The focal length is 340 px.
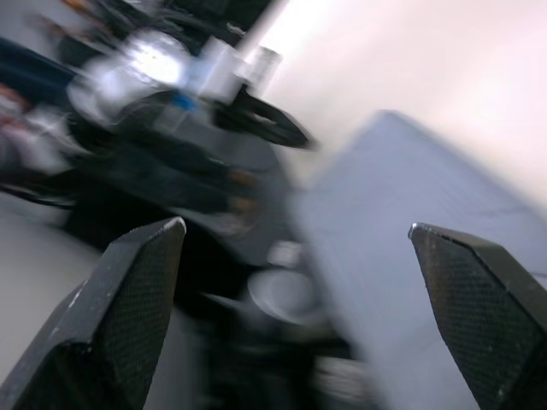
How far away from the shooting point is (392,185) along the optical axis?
248mm

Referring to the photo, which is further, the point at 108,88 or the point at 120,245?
the point at 108,88

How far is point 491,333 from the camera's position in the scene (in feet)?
0.216

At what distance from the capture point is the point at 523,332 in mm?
58

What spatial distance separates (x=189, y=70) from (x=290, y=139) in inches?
4.53

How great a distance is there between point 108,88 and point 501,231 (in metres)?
0.337

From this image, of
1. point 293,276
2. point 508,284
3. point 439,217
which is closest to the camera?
point 508,284

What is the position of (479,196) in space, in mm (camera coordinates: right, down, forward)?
(120, -7, 195)

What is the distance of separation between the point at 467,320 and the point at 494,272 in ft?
0.048

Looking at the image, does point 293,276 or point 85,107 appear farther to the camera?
point 293,276

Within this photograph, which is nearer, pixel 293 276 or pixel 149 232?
pixel 149 232

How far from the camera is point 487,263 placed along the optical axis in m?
0.068

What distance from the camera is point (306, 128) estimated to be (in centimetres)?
39.8

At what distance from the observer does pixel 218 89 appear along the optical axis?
0.994ft

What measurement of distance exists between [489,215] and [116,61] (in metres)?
0.333

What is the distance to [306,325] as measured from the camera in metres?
0.390

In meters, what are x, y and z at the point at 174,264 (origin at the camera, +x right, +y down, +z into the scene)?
(-0.028, 0.016, 0.092)

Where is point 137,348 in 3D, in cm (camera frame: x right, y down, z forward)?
(-2.8, 2.8, 6.7)

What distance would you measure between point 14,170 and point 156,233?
349 millimetres

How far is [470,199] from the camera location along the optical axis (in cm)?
19.9

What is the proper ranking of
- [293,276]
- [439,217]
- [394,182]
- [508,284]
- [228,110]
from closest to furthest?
1. [508,284]
2. [439,217]
3. [394,182]
4. [228,110]
5. [293,276]

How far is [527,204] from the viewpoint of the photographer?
17.3cm

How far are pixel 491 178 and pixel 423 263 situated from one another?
13.4 centimetres
